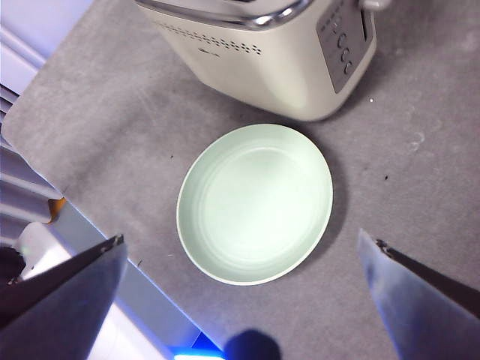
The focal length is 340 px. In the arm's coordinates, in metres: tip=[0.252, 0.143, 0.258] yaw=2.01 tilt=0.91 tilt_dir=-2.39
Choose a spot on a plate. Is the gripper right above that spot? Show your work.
Plate: at (255, 202)
Going straight down, the gripper lands at: (334, 311)
Offset right in the picture: about -0.080 m
Offset up in the picture: about 0.127 m
Picture right, in the arm's axes = (cos(yaw), sin(yaw)) = (cos(2.01), sin(2.01)) = (-0.425, 0.905)
Picture up, in the arm's axes = (-sin(yaw), cos(yaw)) = (-0.905, -0.425)
Move = offset right * picture right + offset up * picture up = -0.080 * (-0.425, 0.905) + 0.127 * (-0.905, -0.425) = (-0.081, -0.126) m
New position = tip + move = (0.252, 0.143) + (-0.081, -0.126) = (0.171, 0.017) m
Distance to move = sqrt((-0.081)^2 + (-0.126)^2) = 0.150 m
Lined up (within 0.02 m)? 0.150 >= 0.02, so no
